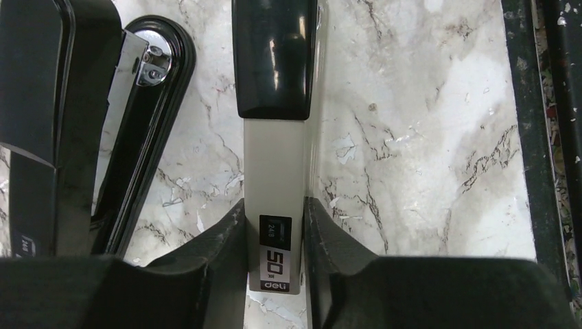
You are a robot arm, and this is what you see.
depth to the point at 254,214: 5 inches
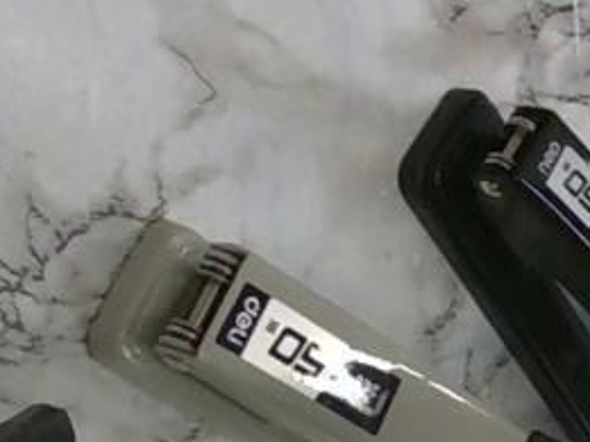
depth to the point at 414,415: 8 inches
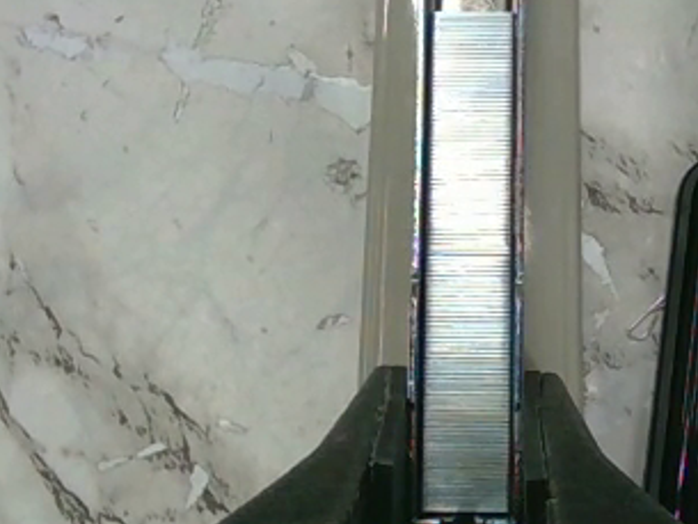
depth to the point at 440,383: 5 inches
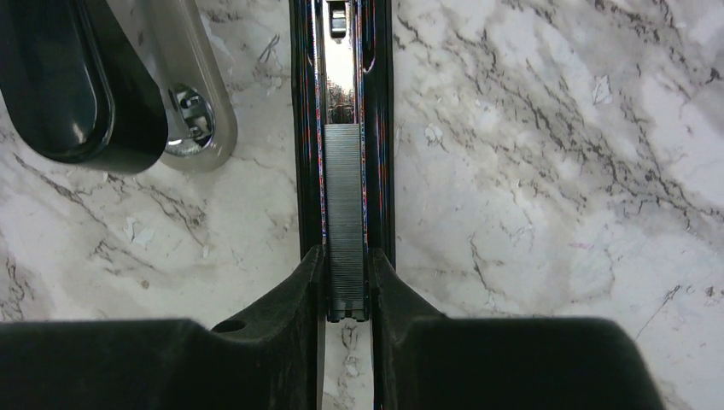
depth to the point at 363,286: 6 inches
